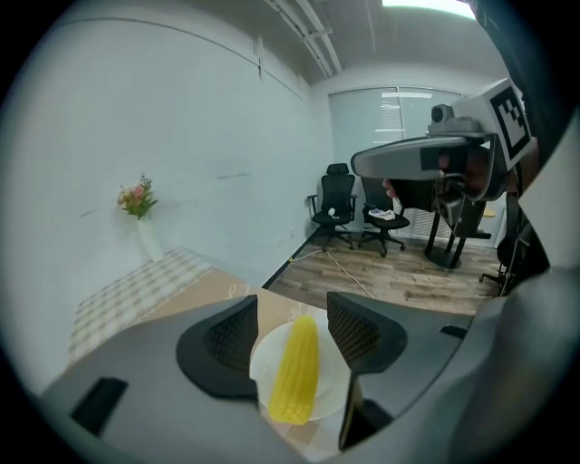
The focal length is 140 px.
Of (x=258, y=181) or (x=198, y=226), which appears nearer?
(x=198, y=226)

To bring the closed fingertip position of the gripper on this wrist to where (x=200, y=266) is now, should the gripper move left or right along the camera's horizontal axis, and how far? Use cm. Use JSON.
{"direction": "left", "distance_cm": 31.5}

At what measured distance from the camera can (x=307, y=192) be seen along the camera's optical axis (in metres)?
1.696

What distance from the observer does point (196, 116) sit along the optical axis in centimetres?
51.4

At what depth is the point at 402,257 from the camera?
4.401 ft

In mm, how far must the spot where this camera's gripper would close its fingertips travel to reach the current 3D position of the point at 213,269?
391

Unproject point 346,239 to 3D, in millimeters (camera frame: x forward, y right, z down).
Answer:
(1716, 737, 100)

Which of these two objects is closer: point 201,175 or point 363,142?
point 201,175

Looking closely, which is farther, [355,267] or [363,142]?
[363,142]

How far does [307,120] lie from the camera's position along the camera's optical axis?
1489 millimetres

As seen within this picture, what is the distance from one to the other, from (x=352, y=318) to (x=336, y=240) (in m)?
1.891

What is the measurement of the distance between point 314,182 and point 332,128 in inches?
34.47

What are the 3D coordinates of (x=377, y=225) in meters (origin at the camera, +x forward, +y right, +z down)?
(1.387, 0.975, -0.076)

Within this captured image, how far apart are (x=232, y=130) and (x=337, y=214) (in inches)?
58.37

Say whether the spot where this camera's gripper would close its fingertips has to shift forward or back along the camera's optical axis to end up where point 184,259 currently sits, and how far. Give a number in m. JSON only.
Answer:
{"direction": "forward", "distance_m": 0.361}

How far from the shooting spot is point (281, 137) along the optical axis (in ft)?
3.696

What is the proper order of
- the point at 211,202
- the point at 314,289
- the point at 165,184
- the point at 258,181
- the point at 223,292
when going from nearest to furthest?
the point at 223,292
the point at 165,184
the point at 211,202
the point at 258,181
the point at 314,289

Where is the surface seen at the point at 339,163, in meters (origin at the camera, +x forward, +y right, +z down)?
(1.761, 0.694, -0.965)

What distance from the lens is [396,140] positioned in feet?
4.505

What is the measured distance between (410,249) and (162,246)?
2.361m

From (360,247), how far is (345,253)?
23.8 centimetres

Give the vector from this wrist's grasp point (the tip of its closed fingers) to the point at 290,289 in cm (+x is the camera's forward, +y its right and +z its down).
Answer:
(108.4, -0.4, 46.9)

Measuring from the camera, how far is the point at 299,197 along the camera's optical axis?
5.057 feet

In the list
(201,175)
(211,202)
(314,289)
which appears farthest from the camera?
(314,289)

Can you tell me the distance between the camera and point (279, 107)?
1029mm

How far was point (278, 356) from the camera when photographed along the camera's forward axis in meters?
0.173

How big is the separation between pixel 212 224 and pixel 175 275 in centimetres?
40.8
